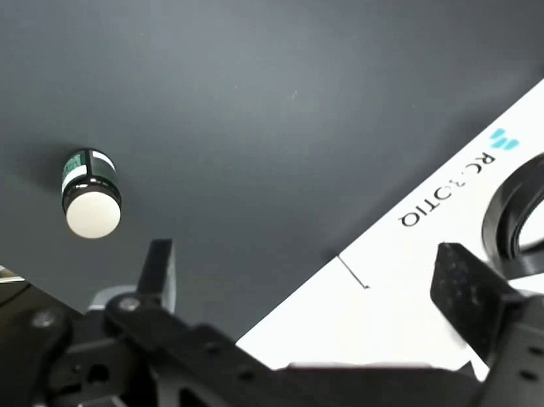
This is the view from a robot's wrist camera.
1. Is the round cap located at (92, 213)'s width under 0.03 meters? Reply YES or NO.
NO
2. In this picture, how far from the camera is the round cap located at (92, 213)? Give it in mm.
496 millimeters, roughly.
